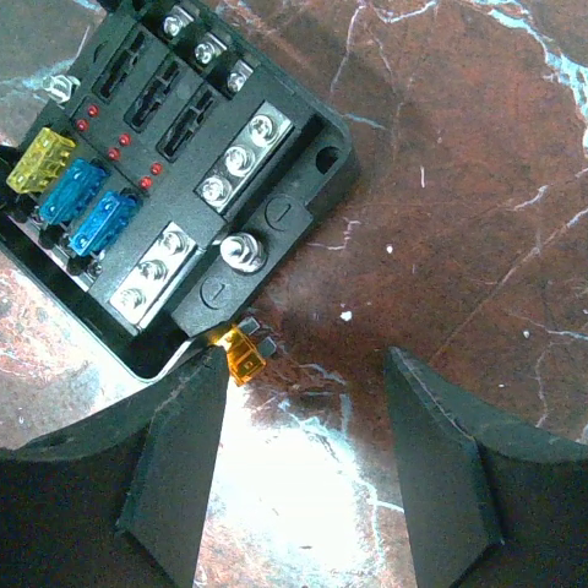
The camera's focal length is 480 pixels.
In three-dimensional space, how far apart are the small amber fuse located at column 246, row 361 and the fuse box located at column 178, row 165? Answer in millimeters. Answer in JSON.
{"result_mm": 61}
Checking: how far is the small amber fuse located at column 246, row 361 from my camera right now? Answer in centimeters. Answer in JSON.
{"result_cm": 14.9}
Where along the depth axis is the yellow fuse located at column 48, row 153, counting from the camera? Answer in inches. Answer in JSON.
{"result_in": 5.1}
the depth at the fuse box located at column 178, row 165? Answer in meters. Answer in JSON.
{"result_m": 0.126}
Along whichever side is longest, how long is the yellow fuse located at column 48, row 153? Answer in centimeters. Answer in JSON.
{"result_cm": 1.9}
